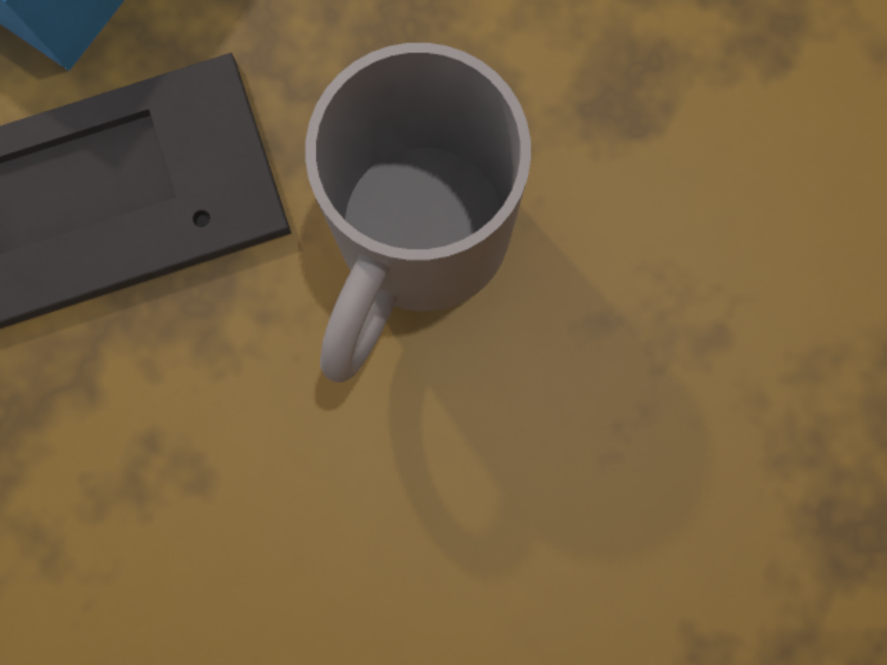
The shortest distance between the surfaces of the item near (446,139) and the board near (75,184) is 18 mm.
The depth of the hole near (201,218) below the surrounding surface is 6 mm.
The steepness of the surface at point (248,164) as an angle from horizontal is 0 deg.
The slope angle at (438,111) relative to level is 90 deg.
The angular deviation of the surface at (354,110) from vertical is 0 deg.
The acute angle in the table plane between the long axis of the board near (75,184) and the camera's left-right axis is 19 deg.
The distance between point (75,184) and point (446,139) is 141 mm.
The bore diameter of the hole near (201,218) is 7 mm.
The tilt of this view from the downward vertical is 8 deg.
